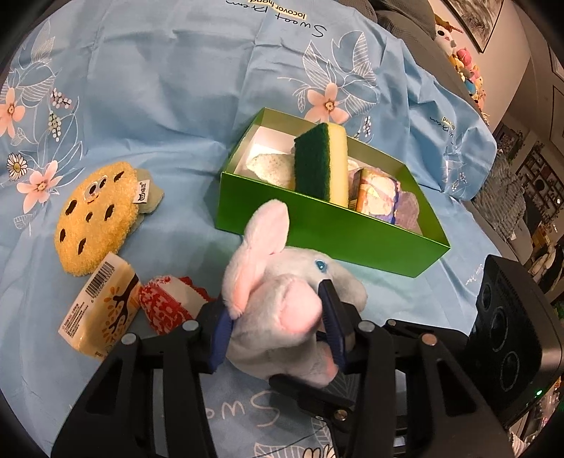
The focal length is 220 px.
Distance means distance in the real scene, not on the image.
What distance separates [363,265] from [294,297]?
176 mm

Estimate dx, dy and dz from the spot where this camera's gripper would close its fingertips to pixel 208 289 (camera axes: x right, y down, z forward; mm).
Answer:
(-63, 16, 41)

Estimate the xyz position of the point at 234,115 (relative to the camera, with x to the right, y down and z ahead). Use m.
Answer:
(-0.073, -0.173, 0.289)

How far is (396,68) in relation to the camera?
29.7 centimetres

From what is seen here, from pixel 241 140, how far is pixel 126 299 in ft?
0.592

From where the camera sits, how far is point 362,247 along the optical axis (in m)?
0.217

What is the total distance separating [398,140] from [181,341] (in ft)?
1.806

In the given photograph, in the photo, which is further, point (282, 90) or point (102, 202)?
point (282, 90)

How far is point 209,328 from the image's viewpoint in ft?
0.250

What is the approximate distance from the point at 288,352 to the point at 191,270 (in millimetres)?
120

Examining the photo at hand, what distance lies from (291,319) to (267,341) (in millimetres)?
16

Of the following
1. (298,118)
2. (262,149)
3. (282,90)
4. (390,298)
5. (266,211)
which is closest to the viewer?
(266,211)

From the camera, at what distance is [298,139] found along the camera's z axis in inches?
8.85

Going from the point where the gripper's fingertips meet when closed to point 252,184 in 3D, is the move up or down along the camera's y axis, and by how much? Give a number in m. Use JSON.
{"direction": "up", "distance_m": 0.072}

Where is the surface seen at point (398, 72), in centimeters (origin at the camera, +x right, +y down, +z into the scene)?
(23.6, -32.0, 30.4)

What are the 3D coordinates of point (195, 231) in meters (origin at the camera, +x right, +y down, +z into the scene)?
(-0.089, 0.002, 0.207)

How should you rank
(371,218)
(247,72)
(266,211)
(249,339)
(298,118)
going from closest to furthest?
1. (249,339)
2. (266,211)
3. (371,218)
4. (247,72)
5. (298,118)

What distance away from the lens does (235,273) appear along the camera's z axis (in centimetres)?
9.9

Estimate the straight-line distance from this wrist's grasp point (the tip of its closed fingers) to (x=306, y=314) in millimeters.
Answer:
41

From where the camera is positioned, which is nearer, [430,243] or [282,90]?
[430,243]

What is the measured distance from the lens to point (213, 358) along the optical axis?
0.220ft

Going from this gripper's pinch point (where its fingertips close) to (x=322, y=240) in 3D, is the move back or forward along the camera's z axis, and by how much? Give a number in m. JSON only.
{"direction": "forward", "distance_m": 0.085}

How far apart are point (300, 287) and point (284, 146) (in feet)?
0.972

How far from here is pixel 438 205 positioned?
0.491 metres

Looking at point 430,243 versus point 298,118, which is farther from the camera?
point 298,118

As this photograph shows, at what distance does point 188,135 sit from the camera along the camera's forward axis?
0.957ft

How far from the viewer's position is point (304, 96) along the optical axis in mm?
293
